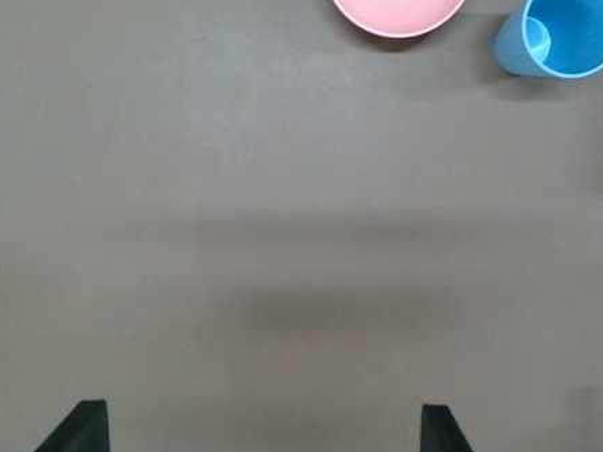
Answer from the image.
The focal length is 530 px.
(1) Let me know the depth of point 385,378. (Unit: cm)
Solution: Close to 57 cm.
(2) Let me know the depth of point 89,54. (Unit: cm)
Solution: Close to 52 cm.
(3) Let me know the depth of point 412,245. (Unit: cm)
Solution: Close to 54 cm.
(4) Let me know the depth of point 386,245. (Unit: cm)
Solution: Close to 54 cm.
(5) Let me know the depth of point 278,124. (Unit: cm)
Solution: Close to 53 cm.
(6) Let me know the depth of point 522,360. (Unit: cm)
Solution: Close to 56 cm.
